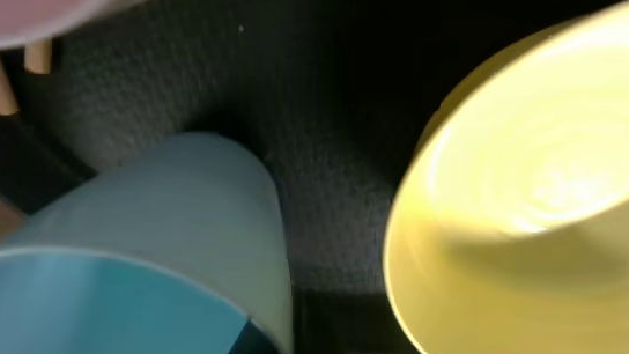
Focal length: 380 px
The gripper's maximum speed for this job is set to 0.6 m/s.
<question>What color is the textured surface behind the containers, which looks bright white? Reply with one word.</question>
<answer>Black</answer>
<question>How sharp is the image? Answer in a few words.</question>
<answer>Somewhat blurry and soft</answer>
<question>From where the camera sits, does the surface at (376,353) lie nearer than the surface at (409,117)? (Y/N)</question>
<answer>N</answer>
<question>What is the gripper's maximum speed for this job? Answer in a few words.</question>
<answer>0.6 m/s</answer>
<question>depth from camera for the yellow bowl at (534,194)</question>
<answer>13.4 centimetres</answer>
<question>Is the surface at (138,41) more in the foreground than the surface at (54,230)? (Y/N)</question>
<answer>N</answer>
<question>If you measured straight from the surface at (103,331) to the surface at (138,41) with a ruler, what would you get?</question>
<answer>9.7 centimetres</answer>
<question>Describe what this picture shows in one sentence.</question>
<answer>A yellow rounded container and a blue cup-like container are seen close up against a dark textured surface, with part of a pink object and some light brown pieces at the left.</answer>
